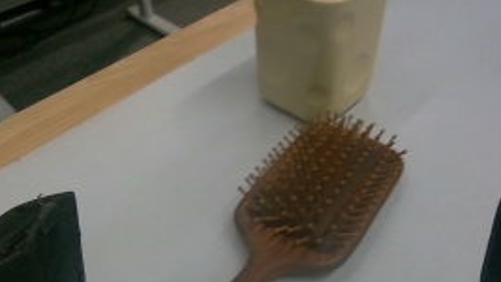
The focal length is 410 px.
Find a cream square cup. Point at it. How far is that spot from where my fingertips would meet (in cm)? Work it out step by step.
Where the fingertips would meet: pixel (278, 221), depth ≈ 11.4 cm
Cream square cup: pixel (319, 4), depth ≈ 27.3 cm
Ahead = object depth − fingertip depth = 27.3 − 11.4 = 15.9 cm
Right of the fingertips ≈ 4.1 cm
Down from the fingertips ≈ -13.5 cm
Straight-line distance = √(ahead² + right² + down²) = √(15.9² + 4.1² + (-13.5)²) = 21.3 cm
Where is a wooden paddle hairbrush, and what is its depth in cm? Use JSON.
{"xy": [321, 183], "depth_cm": 26.8}
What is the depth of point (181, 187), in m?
0.314
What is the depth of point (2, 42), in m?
1.801
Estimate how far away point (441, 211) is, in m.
0.284
